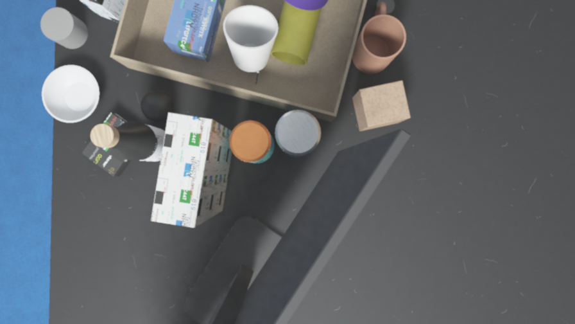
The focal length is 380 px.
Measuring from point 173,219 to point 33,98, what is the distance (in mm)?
1285

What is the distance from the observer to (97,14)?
0.729m

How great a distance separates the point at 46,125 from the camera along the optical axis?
145.8cm

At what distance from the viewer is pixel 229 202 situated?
72.6 centimetres

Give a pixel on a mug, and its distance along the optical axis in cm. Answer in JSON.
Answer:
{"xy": [294, 35], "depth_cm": 64.5}

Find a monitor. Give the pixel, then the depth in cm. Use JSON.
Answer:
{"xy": [297, 249], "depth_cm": 37.5}

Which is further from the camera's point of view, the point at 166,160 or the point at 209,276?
the point at 209,276

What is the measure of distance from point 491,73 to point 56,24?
804mm

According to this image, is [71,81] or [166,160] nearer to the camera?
[166,160]

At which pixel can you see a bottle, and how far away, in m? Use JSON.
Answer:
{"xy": [131, 140], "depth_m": 0.551}

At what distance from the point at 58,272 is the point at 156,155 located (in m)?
0.321

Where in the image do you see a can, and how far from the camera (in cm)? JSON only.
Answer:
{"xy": [298, 133], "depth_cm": 61.6}

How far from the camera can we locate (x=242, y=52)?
63.6cm

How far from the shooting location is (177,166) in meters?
0.518

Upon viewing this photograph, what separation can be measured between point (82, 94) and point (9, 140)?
992mm

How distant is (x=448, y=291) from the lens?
0.718m

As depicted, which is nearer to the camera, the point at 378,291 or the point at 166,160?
the point at 166,160

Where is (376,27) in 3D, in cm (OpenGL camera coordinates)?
(15.8, 23.7, -68.0)

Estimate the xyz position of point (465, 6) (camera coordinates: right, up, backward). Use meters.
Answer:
(0.337, 0.294, -0.726)

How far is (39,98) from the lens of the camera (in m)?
1.459

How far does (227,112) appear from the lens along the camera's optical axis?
2.389 feet
